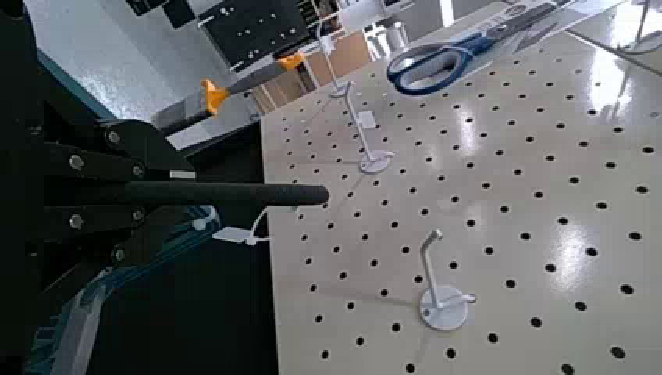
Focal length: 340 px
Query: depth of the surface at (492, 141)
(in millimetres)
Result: 324
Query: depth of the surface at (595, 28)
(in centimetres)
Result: 37.0
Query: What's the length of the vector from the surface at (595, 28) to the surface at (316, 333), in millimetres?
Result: 434
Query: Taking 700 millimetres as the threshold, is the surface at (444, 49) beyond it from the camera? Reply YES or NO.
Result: NO
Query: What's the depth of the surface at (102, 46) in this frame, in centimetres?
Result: 208.1
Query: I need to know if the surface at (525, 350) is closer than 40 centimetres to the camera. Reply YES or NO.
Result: YES
